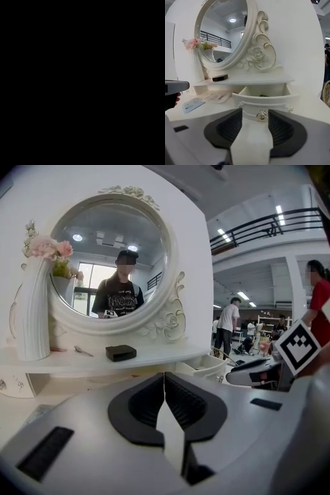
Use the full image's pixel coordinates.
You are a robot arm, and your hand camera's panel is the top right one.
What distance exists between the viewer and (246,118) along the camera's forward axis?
17.9 centimetres

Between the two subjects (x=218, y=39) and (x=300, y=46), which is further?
(x=218, y=39)

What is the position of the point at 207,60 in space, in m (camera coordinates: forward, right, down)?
(0.417, -0.292, -0.156)

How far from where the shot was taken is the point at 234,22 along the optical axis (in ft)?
12.285

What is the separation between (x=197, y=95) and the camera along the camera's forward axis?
1.335 feet

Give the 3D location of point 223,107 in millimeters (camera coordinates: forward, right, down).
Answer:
(254, -98, 100)

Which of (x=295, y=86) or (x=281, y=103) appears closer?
(x=281, y=103)

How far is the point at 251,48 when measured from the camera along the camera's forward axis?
0.974 feet

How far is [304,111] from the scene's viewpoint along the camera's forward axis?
145 mm

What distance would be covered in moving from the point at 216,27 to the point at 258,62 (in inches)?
208.08

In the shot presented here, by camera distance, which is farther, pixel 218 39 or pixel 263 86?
pixel 218 39

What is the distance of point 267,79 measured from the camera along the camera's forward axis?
211 millimetres

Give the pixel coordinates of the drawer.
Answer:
(262, 96)

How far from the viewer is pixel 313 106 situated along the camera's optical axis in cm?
14.6

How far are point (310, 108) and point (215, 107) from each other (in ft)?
1.162

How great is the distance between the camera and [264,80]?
0.207 m

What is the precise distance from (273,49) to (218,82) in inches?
11.60

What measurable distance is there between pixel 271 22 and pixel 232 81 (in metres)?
0.337
